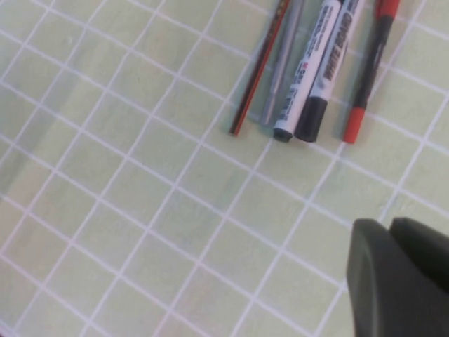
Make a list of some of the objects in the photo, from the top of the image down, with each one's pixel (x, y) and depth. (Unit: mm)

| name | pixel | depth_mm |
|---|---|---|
| black and red pen | [386, 12] | 331 |
| gray pencil | [280, 60] | 342 |
| whiteboard marker | [306, 69] | 328 |
| dark red pencil | [242, 114] | 340 |
| whiteboard marker | [309, 124] | 321 |

